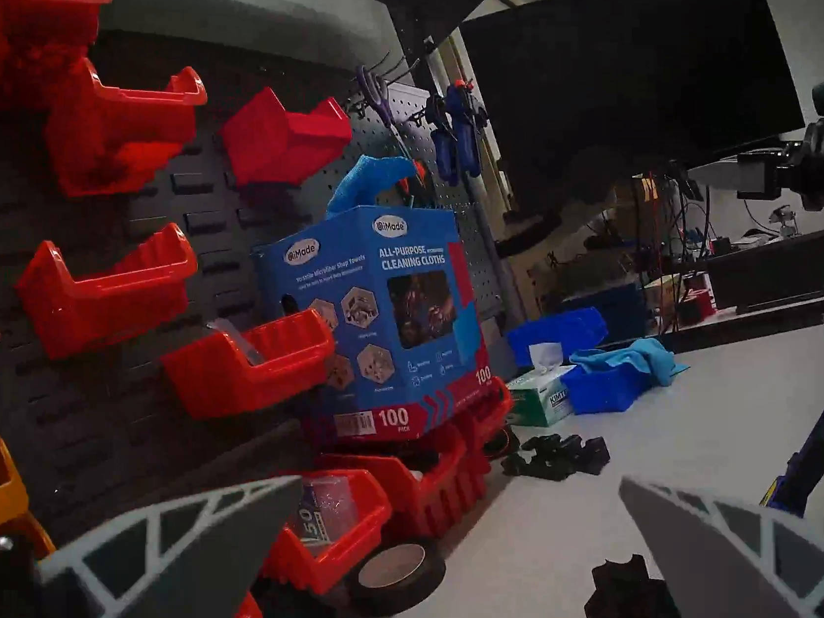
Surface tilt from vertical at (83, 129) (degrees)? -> about 10 deg
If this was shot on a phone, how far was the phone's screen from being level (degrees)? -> about 89 deg
